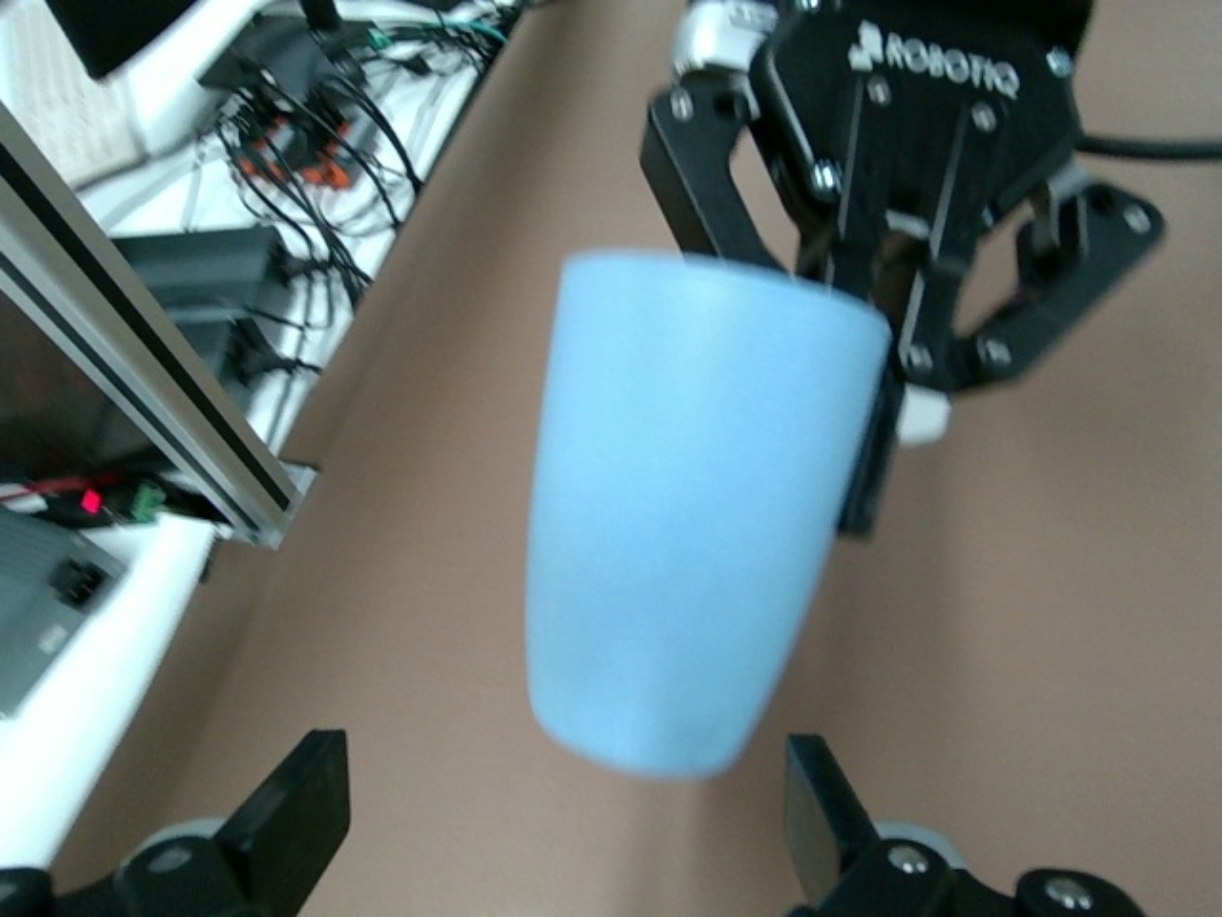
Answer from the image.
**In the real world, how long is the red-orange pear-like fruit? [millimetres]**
Not in frame.

